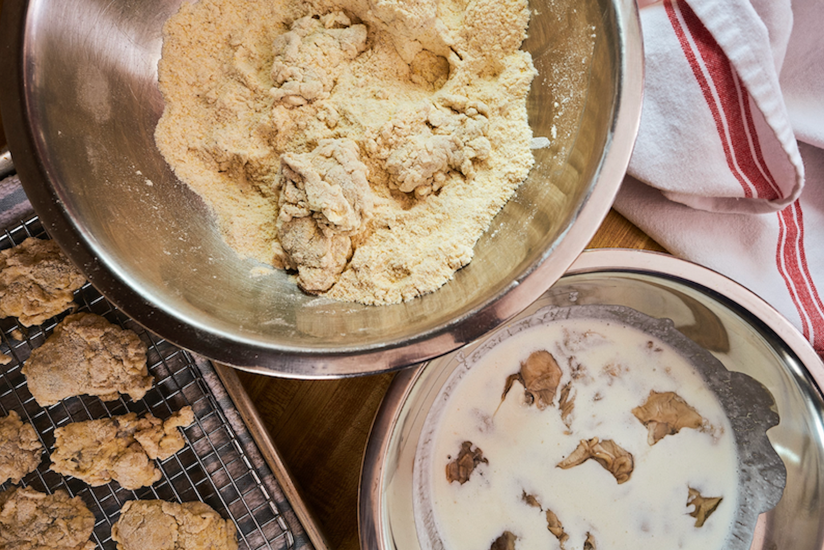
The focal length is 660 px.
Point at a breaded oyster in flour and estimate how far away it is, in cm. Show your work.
Location: (118, 448)
Endpoints: (51, 459), (181, 436)
Apparent size = sqrt((181 - 51)^2 + (459 - 436)^2) = 132 px
Physical size: about 8.0 cm
Distance = focal length * physical size / apparent size = 660 * 8.0 / 132 = 40.0 cm
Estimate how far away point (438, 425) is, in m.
0.468
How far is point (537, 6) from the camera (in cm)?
35.9
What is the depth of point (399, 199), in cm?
37.2
